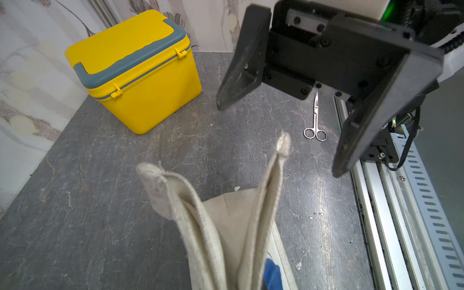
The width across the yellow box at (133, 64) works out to 0.188 m.
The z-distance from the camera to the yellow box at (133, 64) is 0.274 m.
